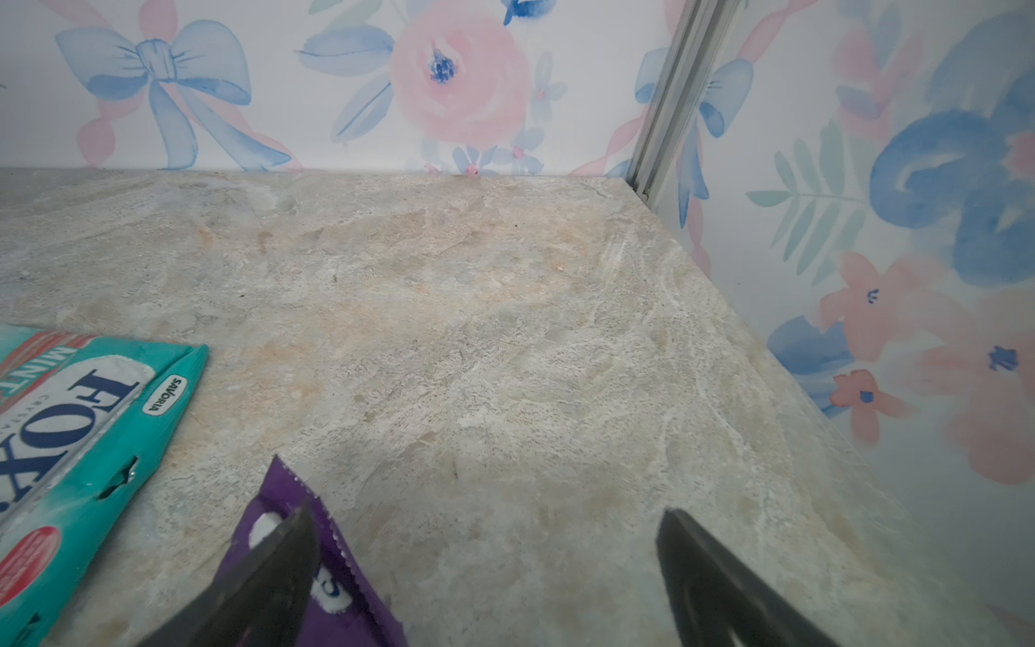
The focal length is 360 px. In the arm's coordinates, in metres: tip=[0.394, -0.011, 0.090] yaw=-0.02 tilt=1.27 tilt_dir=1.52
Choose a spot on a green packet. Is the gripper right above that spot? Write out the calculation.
Green packet: pixel (95, 396)
Going straight down, the gripper lands at: (469, 603)
Gap right in the image ~ -0.174 m
Gap up in the image ~ 0.068 m
Image right, in the arm's axes = (cos(yaw), sin(yaw)) = (cos(-0.02), sin(-0.02)) = (1.000, -0.020)
Image up, in the arm's axes = (-sin(yaw), cos(yaw)) = (0.020, 1.000)
Move = gap right * image right + gap up * image up = -0.174 * (1.000, -0.020) + 0.068 * (0.020, 1.000) = (-0.173, 0.071) m
Target = tip + move = (0.394, -0.011) + (-0.173, 0.071) = (0.221, 0.060) m
Distance to move = sqrt((-0.173)**2 + 0.071**2) = 0.187 m
Lined up (within 0.02 m)? 0.187 >= 0.02, so no
